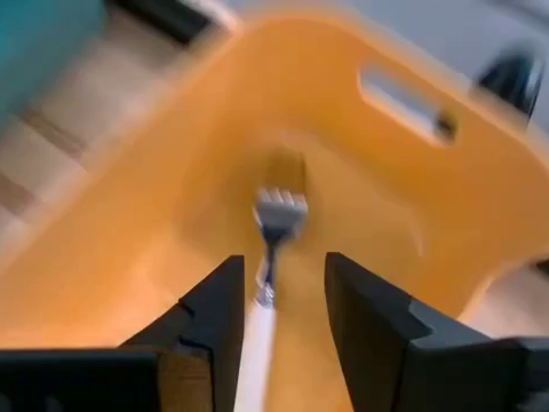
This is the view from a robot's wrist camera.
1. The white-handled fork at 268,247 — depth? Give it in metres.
approx. 0.194m
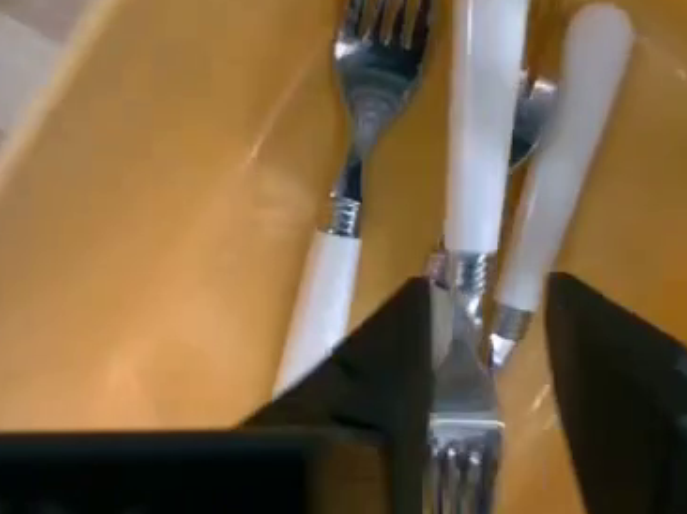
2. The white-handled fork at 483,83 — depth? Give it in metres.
approx. 0.133m
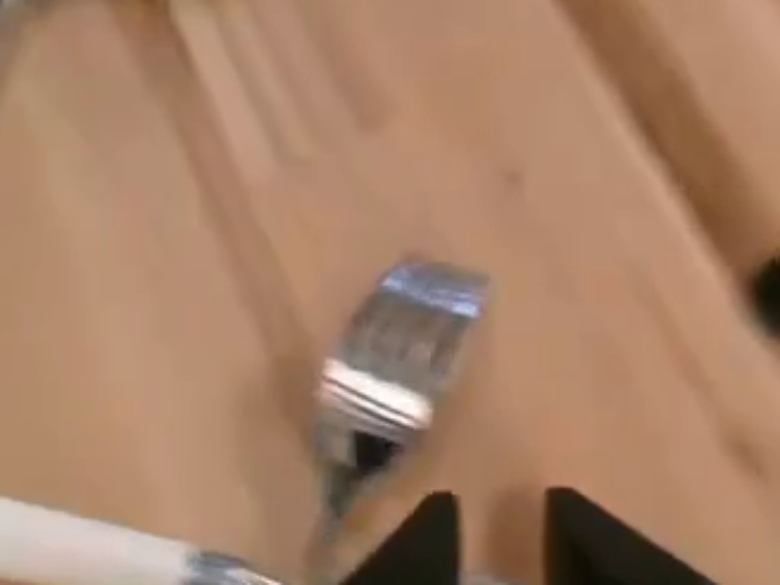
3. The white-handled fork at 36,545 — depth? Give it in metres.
approx. 0.166m
